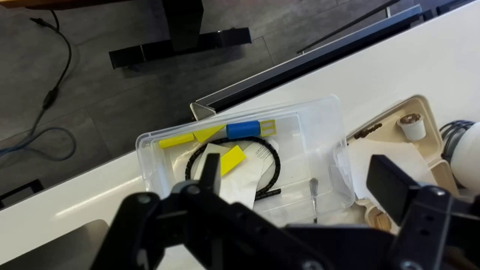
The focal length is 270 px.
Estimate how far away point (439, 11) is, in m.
0.650
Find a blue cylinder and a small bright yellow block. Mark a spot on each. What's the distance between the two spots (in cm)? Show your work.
Blue cylinder: pixel (242, 129), depth ≈ 51.7 cm
Small bright yellow block: pixel (184, 138), depth ≈ 49.3 cm
Offset in the image plane ≈ 10.5 cm
Depth offset = 51.7 - 49.3 = 2.4 cm
Total distance = √(offset in the image plane² + depth offset²) = √(10.5² + 2.4²) = 10.8 cm
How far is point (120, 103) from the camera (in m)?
1.316
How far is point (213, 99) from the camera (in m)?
0.577
